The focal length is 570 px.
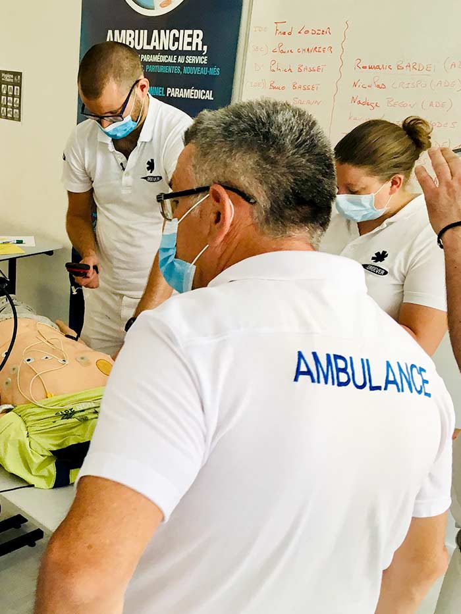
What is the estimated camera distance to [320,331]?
73 cm

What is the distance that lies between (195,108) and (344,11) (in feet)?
3.01

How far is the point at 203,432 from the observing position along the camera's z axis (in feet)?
2.16

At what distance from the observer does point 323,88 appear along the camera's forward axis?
2504 mm

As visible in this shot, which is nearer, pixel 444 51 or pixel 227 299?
pixel 227 299

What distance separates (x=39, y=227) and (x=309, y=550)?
3.57 m

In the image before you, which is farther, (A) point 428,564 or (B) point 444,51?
(B) point 444,51

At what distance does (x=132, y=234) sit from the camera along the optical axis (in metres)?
2.50

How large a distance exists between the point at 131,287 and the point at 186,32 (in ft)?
4.55

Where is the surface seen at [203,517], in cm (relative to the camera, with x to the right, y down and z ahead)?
(-3, 26, 71)

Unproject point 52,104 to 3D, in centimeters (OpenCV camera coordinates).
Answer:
(-113, -129, 364)

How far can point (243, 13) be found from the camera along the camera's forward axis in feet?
8.87

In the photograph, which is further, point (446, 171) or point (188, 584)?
point (446, 171)

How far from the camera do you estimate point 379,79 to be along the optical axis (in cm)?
234

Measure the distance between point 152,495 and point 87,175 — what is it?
2096 mm

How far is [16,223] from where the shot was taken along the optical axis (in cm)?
406

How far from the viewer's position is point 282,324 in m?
0.71

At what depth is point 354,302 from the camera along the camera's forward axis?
2.61 feet

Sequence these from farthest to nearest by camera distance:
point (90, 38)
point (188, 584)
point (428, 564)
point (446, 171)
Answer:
point (90, 38), point (446, 171), point (428, 564), point (188, 584)

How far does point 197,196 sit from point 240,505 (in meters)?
0.47

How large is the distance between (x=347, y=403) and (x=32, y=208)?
12.0ft

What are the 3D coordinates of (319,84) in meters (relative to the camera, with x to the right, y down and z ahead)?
(0.39, -0.98, 2.51)

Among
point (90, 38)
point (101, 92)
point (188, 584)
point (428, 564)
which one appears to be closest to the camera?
point (188, 584)
